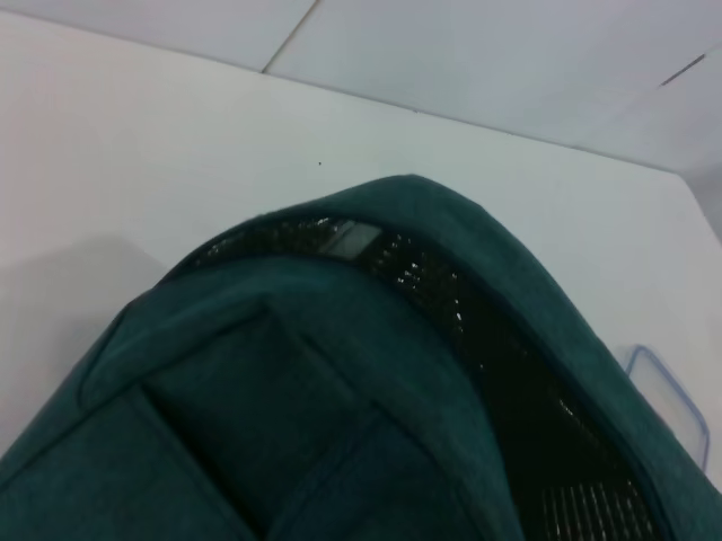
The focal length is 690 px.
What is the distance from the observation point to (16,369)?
0.28 metres

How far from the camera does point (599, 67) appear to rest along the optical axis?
1.893ft

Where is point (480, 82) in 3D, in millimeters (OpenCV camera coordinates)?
(100, -152, 549)

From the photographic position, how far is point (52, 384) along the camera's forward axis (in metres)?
0.29

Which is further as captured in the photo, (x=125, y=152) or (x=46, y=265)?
(x=125, y=152)

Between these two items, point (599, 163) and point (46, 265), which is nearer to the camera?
point (46, 265)

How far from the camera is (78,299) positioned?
31.4 cm

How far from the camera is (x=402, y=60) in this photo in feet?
1.62

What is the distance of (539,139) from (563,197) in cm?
6.3

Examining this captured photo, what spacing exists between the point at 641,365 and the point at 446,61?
319 millimetres

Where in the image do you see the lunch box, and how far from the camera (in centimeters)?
[677,395], 62.8 centimeters

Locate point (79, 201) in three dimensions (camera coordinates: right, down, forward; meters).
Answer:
(-0.133, -0.035, 0.337)

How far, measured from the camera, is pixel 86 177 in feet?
1.13

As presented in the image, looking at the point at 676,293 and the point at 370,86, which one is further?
the point at 676,293

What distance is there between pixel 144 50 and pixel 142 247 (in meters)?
0.13

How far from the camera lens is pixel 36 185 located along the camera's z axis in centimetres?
32.6

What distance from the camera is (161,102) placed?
40.0 centimetres

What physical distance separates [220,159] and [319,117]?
0.340 feet
